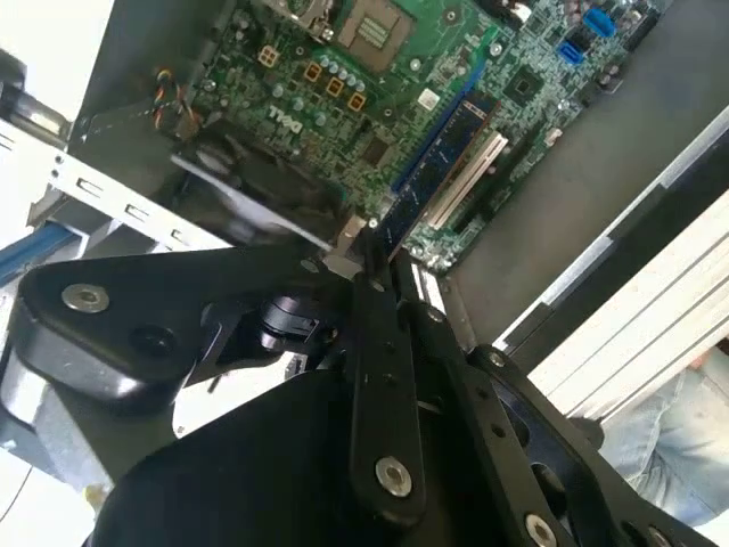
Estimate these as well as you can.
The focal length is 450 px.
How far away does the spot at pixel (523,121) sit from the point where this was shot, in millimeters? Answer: 338 millimeters
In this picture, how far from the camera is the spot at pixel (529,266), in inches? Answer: 12 inches
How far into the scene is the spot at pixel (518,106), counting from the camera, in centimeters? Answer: 33 centimeters
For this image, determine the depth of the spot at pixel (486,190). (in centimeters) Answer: 36 centimeters
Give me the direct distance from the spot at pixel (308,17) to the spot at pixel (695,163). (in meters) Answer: 0.24 meters
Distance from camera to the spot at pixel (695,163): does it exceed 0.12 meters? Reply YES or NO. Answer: YES
